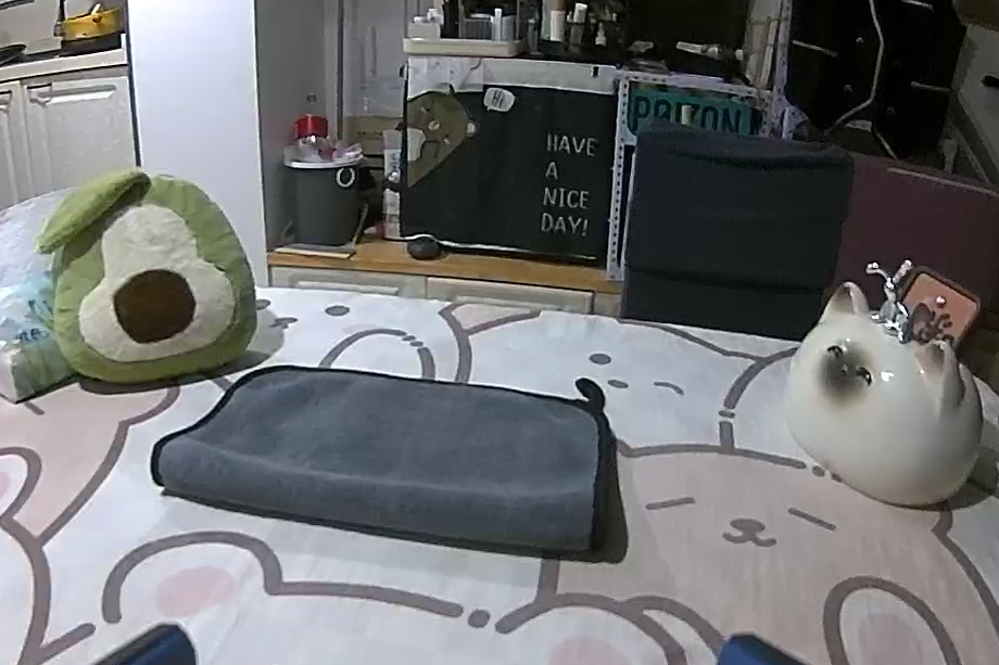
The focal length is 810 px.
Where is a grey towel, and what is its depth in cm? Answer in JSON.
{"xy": [480, 465], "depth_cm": 54.2}
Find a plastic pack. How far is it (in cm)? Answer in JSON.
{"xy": [10, 334], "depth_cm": 60.5}
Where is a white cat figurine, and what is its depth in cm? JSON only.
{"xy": [890, 412], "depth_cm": 50.4}
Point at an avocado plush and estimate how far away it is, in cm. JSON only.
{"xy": [154, 280], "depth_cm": 62.2}
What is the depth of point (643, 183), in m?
1.257
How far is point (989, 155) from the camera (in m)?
1.763
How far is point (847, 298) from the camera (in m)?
0.569
